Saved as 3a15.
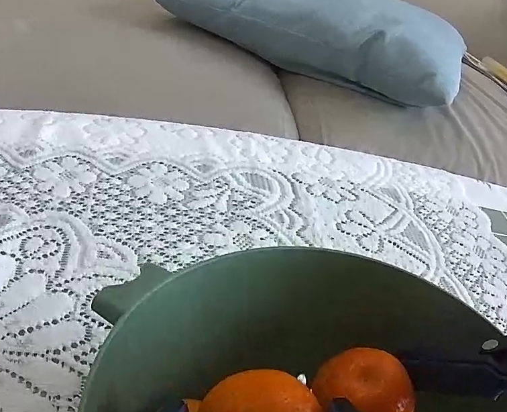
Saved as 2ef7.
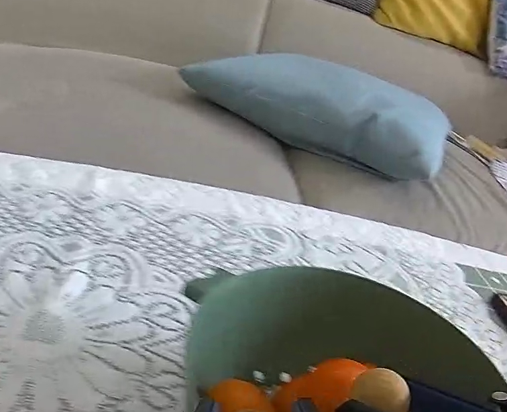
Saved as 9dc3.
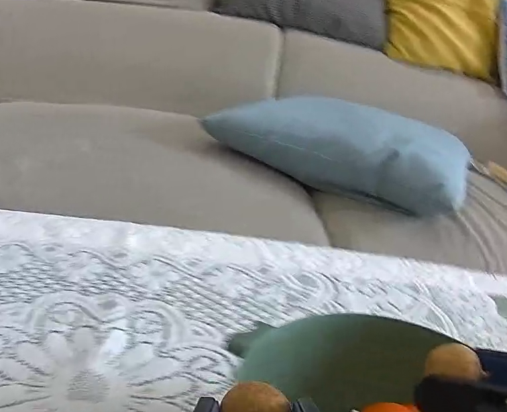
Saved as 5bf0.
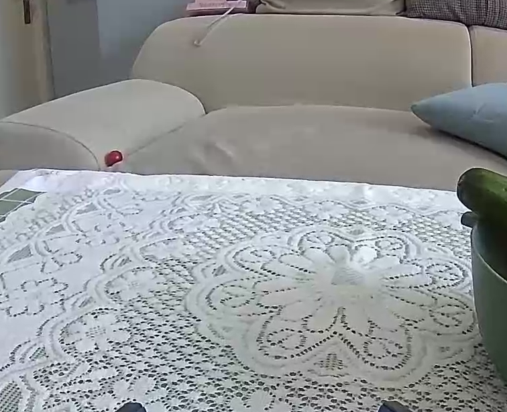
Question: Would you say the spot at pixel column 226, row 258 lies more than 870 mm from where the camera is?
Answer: No

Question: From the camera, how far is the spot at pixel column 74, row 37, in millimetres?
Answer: 2786

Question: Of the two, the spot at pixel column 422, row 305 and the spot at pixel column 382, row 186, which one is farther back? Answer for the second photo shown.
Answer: spot at pixel column 382, row 186

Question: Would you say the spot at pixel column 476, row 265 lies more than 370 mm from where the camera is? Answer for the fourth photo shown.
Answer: No

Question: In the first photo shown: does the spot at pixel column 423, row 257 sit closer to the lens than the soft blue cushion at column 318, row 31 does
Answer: Yes

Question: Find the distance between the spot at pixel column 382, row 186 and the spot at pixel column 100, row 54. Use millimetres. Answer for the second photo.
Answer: 694

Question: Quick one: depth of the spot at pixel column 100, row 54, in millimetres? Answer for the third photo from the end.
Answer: 1067

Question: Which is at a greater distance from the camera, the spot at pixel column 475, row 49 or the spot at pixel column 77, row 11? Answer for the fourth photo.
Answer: spot at pixel column 77, row 11

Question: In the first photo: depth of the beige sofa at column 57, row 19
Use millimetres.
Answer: 669

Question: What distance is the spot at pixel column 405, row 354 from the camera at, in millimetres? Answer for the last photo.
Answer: 315

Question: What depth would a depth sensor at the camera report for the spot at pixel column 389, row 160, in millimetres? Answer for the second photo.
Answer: 759

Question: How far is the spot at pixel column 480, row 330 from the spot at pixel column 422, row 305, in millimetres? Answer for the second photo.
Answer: 210

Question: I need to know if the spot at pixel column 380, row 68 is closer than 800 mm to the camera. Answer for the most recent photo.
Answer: No

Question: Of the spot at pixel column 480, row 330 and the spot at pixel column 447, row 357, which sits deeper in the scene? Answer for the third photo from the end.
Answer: spot at pixel column 480, row 330

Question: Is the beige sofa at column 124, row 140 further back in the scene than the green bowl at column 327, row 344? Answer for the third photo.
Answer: Yes

